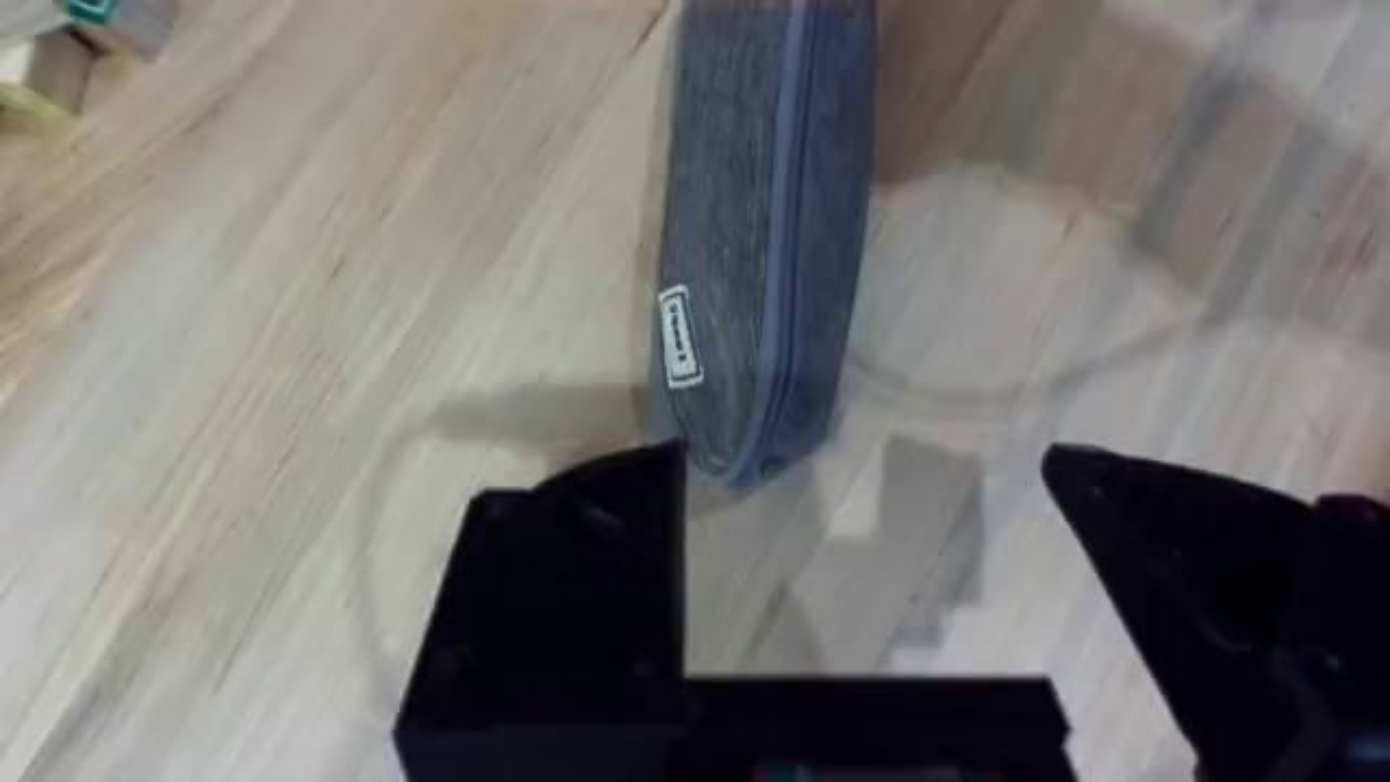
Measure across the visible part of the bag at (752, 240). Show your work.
True size: about 7.9 cm
Endpoints: (660, 233), (861, 250)
Apparent size = sqrt((861 - 660)^2 + (250 - 233)^2) = 202 px
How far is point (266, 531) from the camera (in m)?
0.325
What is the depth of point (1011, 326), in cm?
35.5
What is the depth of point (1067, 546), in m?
0.346
